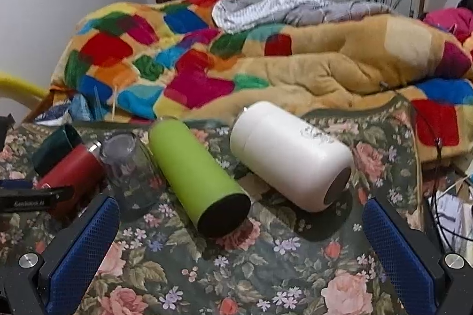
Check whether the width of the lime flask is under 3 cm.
No.
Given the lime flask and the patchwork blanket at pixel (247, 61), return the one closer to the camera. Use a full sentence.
Comparing the lime flask with the patchwork blanket, the nearer to the camera is the lime flask.
